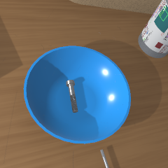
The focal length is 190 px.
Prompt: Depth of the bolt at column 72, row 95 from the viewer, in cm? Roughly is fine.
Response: 27 cm.

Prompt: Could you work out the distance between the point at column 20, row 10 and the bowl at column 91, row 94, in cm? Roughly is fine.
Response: 19 cm.

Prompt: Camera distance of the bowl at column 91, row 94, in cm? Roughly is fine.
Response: 29 cm.

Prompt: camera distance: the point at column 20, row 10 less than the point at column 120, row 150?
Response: No.

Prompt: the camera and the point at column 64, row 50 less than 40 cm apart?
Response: Yes.

